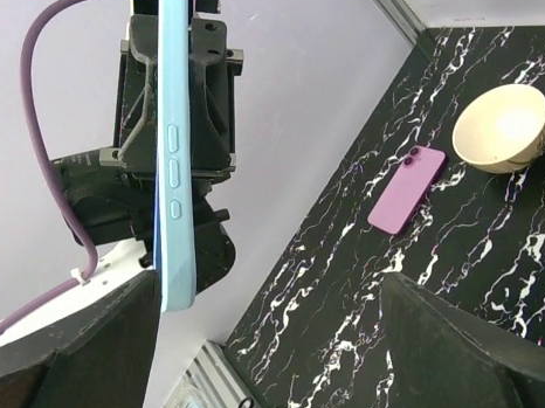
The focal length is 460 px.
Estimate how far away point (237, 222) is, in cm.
84.9
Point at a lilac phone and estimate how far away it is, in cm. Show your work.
Pixel: (407, 188)
Endpoints: (382, 230), (432, 148)
Size in the image = sqrt((432 - 382)**2 + (230 - 148)**2) = 96 px
Actual size ~ 14.8 cm
Depth = focal length * actual size / size in the image = 460 * 14.8 / 96 = 70.9 cm
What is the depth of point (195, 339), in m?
0.898
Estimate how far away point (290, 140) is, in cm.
84.1
